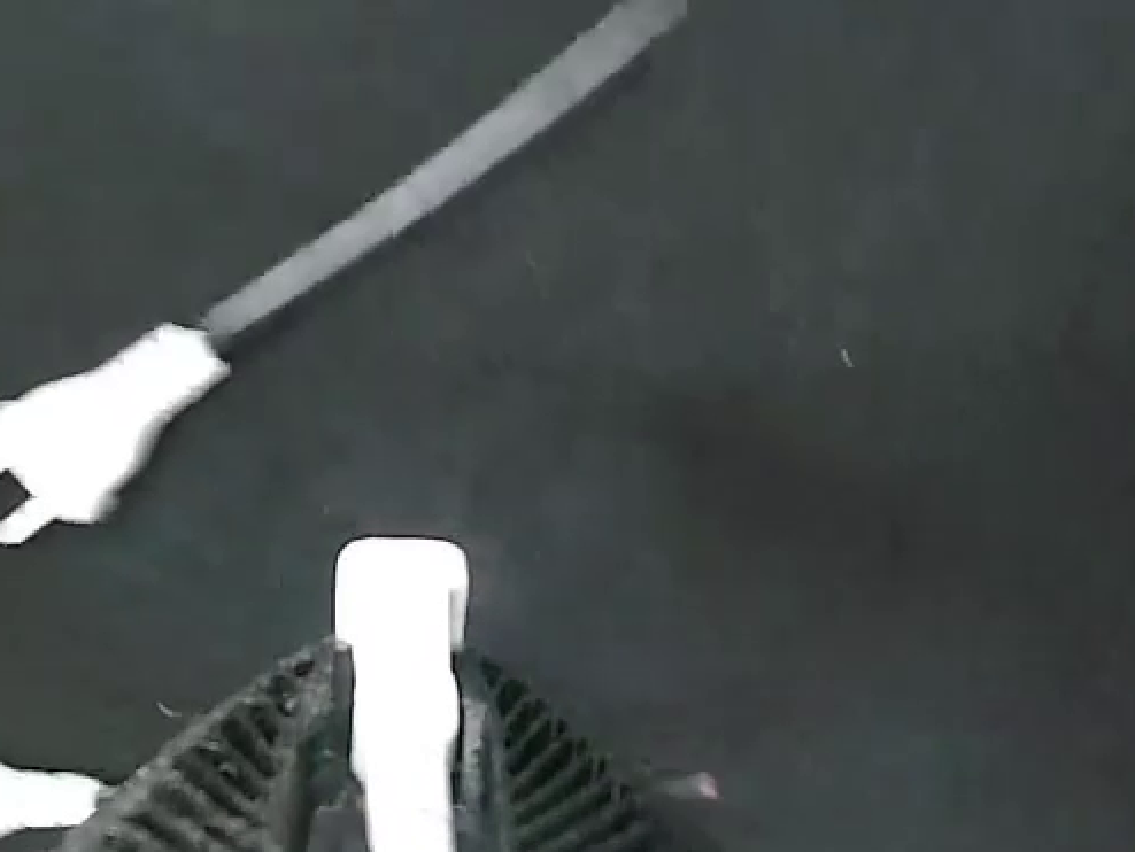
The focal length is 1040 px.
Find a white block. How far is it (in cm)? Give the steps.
Location: (400, 598)
Opposite edges: (352, 733), (458, 733)
Size in pixels = 458 - 352 = 106 px
Actual size ~ 1.3 cm
Depth = focal length * actual size / size in pixels = 1040 * 1.3 / 106 = 12.8 cm
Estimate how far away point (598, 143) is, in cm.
18.4
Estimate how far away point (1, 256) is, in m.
0.19
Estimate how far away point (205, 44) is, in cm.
18.0
